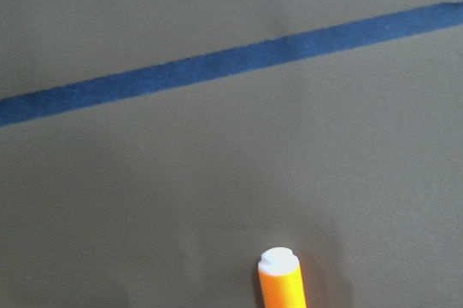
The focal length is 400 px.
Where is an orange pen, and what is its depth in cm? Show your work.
Position in the image: (279, 274)
Edges: (263, 297), (303, 290)
Apparent span = sqrt((303 - 263)^2 + (297 - 290)^2) = 41 px
Real span ≈ 1.6 cm
Distance from the camera = focal length * real span / apparent span = 400 * 1.6 / 41 = 15.6 cm
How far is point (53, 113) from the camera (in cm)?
15.2
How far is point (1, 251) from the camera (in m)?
0.154
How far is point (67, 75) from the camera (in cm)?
15.2
